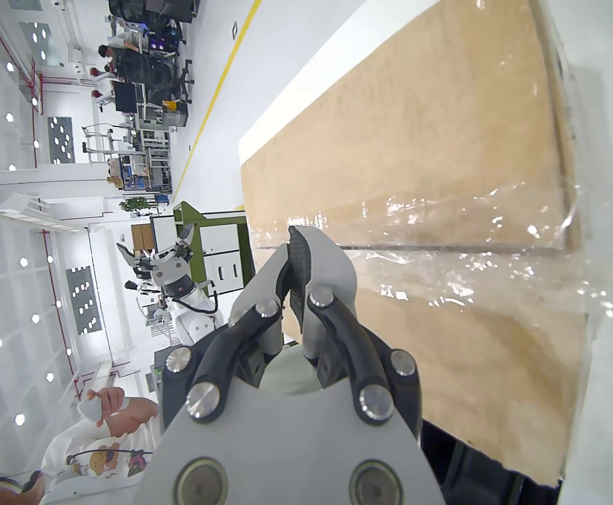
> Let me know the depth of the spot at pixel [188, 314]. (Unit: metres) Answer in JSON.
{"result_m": 0.48}
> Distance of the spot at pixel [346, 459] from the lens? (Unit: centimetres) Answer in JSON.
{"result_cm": 5}
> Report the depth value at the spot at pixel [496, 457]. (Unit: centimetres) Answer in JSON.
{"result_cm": 11}
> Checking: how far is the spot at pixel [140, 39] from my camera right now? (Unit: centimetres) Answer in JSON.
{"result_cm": 325}
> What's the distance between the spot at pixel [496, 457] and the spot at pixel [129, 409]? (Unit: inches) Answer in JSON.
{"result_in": 32}
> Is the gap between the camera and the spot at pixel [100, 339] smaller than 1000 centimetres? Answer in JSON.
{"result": true}
